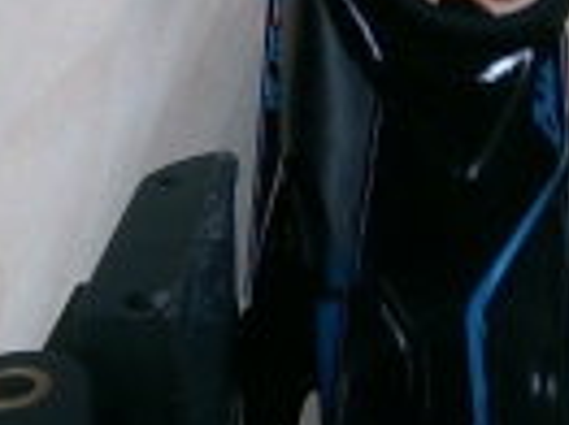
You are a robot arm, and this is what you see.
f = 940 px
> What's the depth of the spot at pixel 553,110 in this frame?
0.077 m
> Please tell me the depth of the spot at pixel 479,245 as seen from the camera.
0.076 m
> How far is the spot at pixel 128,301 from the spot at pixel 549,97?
0.038 m
